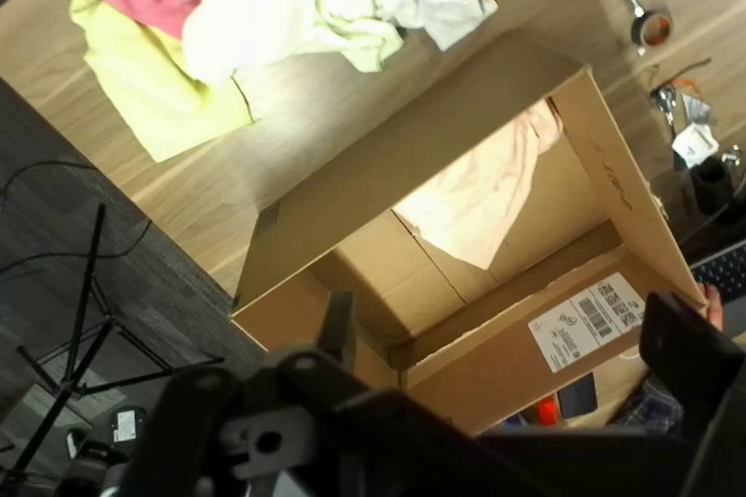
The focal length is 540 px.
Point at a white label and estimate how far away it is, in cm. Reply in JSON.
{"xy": [604, 310], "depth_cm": 76.2}
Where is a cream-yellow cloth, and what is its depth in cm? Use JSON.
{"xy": [180, 110], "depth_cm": 72.0}
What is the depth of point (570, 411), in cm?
112.4
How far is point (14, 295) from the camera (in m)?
1.75
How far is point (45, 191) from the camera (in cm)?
159.8
